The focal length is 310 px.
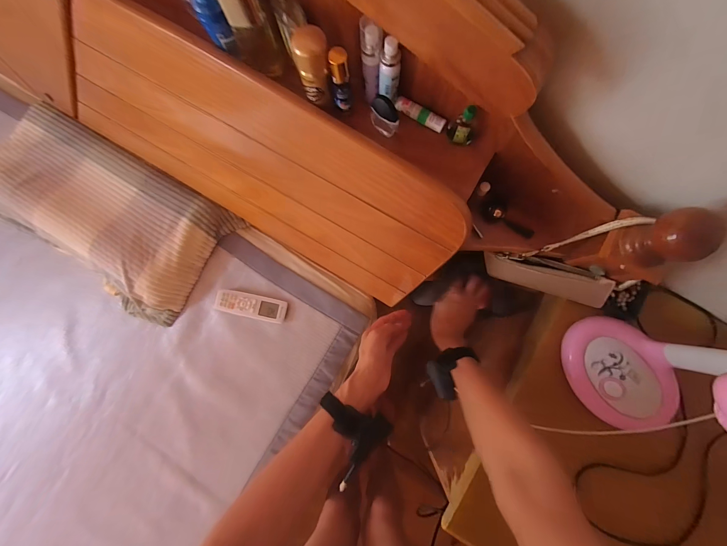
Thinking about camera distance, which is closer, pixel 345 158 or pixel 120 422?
pixel 345 158

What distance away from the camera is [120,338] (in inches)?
28.73

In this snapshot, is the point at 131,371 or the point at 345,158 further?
the point at 131,371

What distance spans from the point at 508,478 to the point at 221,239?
2.314ft

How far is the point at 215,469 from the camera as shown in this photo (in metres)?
0.665

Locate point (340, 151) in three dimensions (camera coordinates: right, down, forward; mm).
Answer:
(-28, -148, 375)

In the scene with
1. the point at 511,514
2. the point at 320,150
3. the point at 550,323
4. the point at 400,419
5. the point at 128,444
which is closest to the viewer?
the point at 511,514

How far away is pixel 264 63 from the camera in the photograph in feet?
1.229

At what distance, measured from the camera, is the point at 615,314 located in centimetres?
50.3

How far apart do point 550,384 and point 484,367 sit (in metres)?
0.146

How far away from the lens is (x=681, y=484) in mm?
482

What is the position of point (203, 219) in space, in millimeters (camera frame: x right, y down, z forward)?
(-365, -122, 701)

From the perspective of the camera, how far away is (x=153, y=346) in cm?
72.3

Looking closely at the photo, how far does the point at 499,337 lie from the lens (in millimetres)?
655

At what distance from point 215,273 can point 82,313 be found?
1.122 ft

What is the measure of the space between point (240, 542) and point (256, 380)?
0.419 metres

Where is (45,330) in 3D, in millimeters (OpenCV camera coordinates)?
(-776, 140, 749)

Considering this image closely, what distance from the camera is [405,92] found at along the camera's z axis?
36.3cm

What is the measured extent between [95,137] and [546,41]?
3.046ft

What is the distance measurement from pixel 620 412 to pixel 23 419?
4.010 feet

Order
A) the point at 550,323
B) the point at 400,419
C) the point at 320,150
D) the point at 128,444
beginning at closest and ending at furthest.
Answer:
the point at 320,150 → the point at 550,323 → the point at 128,444 → the point at 400,419

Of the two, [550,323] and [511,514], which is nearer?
[511,514]

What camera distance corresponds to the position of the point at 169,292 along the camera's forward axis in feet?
2.263
